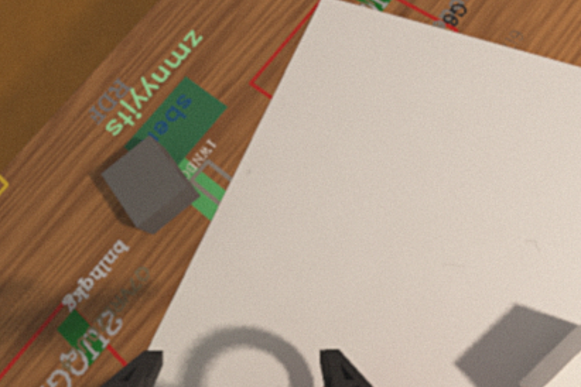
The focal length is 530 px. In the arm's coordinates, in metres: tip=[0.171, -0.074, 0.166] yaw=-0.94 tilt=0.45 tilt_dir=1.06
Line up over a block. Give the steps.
Block: at (150, 185)
Where the gripper would land: (304, 350)
Error right in the image: about -0.084 m
Error up in the image: about 0.090 m
Image right, in the arm's axes = (cos(yaw), sin(yaw)) = (cos(-0.94), sin(-0.94)) = (0.590, -0.808)
Image up, in the arm's axes = (-sin(yaw), cos(yaw)) = (0.808, 0.590)
Move = error right * image right + error up * image up = -0.084 * (0.590, -0.808) + 0.090 * (0.808, 0.590) = (0.023, 0.121) m
Target = tip + move = (0.171, -0.074) + (0.023, 0.121) = (0.194, 0.047) m
Length of the move = sqrt(0.023^2 + 0.121^2) = 0.123 m
Lined up to begin with (within 0.02 m)? 0.123 >= 0.02, so no
